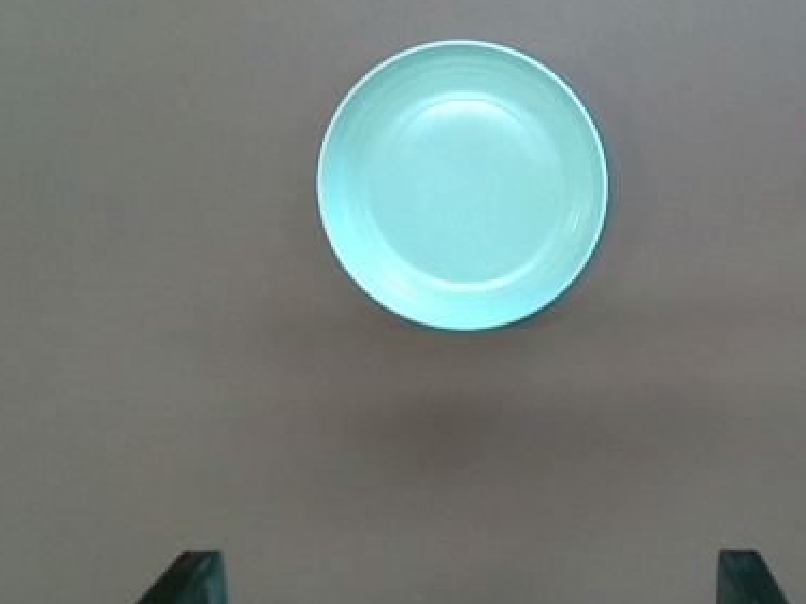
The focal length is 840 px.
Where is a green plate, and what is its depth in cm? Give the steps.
Location: (461, 157)
Opposite edges: (360, 82), (565, 287)
Size in pixels = √((565 - 360)² + (287 - 82)²) = 290 px
Physical size ≈ 19.7 cm
Depth = focal length · physical size / size in pixels = 840 · 19.7 / 290 = 57.1 cm
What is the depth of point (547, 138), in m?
0.578
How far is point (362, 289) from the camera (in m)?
0.579
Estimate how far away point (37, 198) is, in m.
0.600
